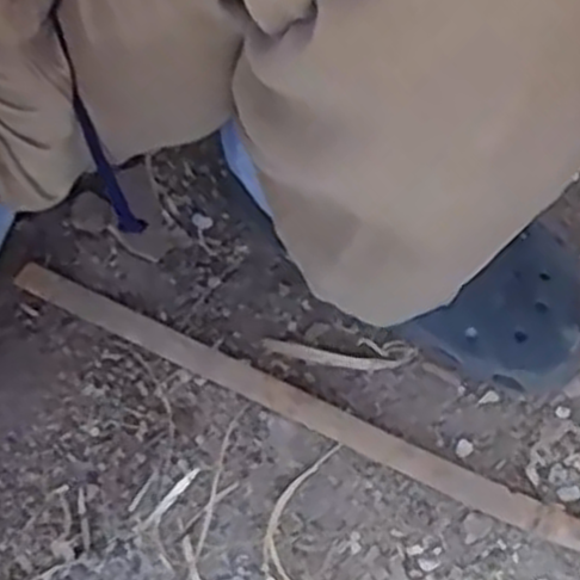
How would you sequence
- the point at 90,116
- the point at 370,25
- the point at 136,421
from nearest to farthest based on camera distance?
the point at 370,25 → the point at 90,116 → the point at 136,421

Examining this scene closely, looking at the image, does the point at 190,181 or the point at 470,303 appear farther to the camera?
the point at 190,181

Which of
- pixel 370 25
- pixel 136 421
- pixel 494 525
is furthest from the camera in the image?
pixel 136 421

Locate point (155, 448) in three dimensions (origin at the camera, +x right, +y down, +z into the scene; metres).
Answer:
(-0.085, 0.102, 0.619)

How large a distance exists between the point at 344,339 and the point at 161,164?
19.3 centimetres

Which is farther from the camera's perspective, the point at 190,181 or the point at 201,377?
the point at 190,181

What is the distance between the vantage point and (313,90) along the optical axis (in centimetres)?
26.9

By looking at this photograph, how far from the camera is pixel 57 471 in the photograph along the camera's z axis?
616 millimetres

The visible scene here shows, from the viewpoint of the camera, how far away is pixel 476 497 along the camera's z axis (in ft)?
1.839

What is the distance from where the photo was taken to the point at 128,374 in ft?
2.121

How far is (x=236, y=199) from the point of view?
2.311 ft

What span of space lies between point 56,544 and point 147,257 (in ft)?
0.659

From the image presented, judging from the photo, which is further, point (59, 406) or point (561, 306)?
point (59, 406)

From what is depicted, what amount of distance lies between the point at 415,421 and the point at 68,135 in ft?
0.879

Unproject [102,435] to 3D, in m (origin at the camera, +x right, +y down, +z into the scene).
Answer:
(-0.119, 0.093, 0.624)

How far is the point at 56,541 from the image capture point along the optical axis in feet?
1.954

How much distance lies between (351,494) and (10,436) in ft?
0.738

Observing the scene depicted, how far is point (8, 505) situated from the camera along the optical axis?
2.015 ft

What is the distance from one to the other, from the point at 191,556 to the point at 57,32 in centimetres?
30.5

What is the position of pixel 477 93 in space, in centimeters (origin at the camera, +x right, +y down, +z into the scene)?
(4.5, -4.7, 23.1)

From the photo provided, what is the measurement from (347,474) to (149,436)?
13.0cm

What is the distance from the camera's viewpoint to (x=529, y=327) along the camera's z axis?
565 mm

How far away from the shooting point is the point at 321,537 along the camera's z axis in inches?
22.77
